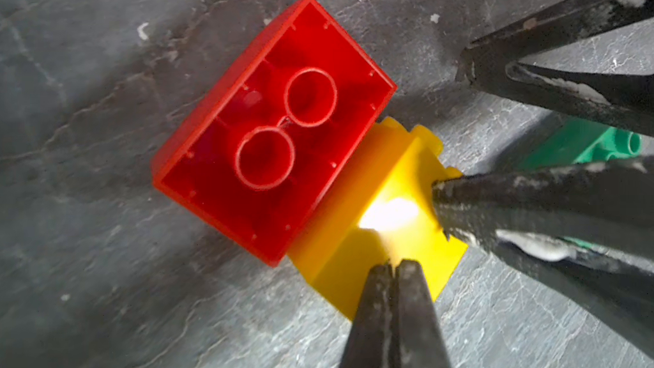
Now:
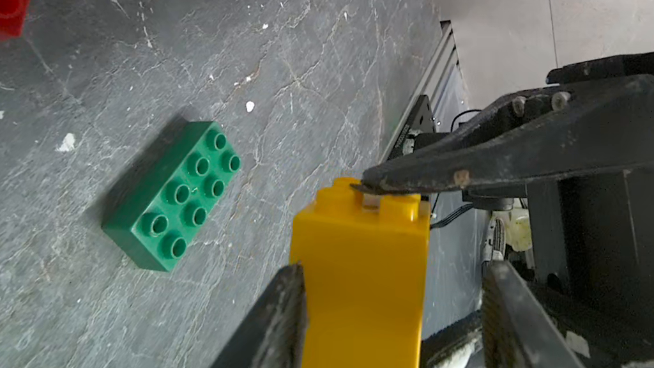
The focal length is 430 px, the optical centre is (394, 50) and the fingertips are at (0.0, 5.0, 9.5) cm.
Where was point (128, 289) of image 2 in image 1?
[495, 278]
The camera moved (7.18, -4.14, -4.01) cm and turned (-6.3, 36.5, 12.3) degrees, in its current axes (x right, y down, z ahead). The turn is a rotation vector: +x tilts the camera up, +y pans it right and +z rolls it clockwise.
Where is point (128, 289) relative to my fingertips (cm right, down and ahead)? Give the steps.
In image 1: (495, 278)
Lens distortion: small
Corrected for the turn = (495, 278) rotated by (6.3, -36.5, -12.3) degrees = (256, 229)
Parallax in x = 256 − 128 = 128 px
Pixels from centre = 256 − 394 = -138 px
Depth = (focal length × move right − pixels from centre × move ahead) / parallax = (430 × 7.18 − (-138) × (-4.01)) / 128 = (3087.4 − 553.38) / 128 = 2534.02 / 128 = 19.8 cm
Right of the camera ≈ -12.3 cm
Down from the camera ≈ 10.3 cm
Offset = (right, down, depth) − fingertips = (-12.3, 10.3, 19.8) − (0.0, 5.0, 9.5) = (-12.3, 5.3, 10.3) cm
If I closed now, would that point be between the fingertips? no
